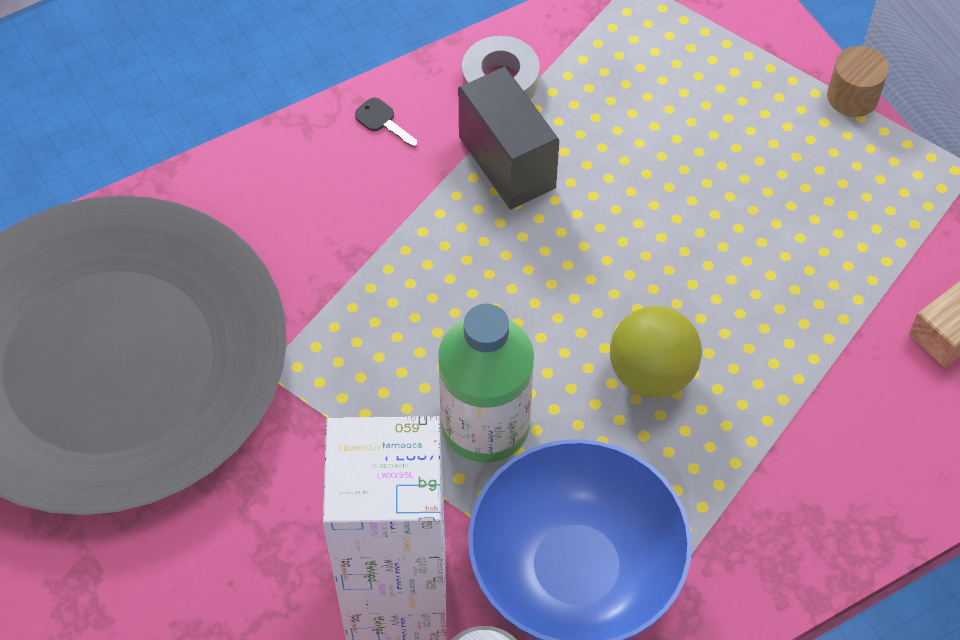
**Question:** Depth to the cylinder at (857, 81), please. (Unit: centimeters)
**Answer:** ~134 cm

**Question:** How far into the scene is the plate at (129, 352), counting from the camera in centimeters?
**Answer:** ~125 cm

**Question:** the key at (381, 119) vs the box at (386, 526), which is further away
**Answer:** the key

**Question:** Quick check: how far is the key at (381, 119) from the box at (386, 526) in centimeters?
**Answer:** ~49 cm

**Question:** Tell me how far into the scene the point at (521, 502) sits, measured from the camera. (Unit: centimeters)
**Answer:** ~117 cm

